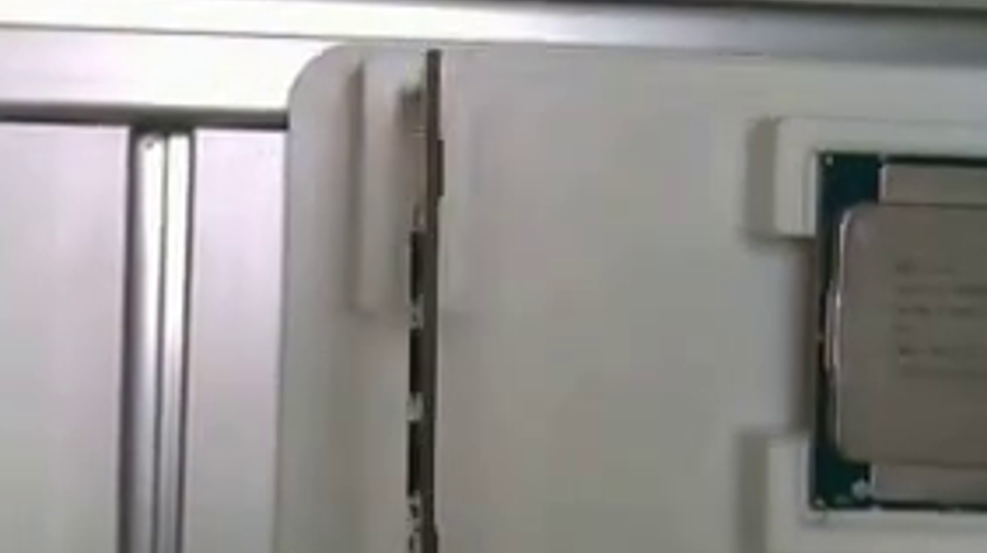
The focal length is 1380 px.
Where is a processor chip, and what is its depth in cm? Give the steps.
Pixel: (964, 267)
Opposite edges: (961, 510), (970, 163)
Apparent size = √((970 − 961)² + (510 − 163)²) = 347 px
Actual size ≈ 5.1 cm
Distance from the camera = focal length × actual size / apparent size = 1380 × 5.1 / 347 = 20.3 cm
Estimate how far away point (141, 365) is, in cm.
21.5
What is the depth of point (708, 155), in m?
0.211
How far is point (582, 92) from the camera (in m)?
0.211
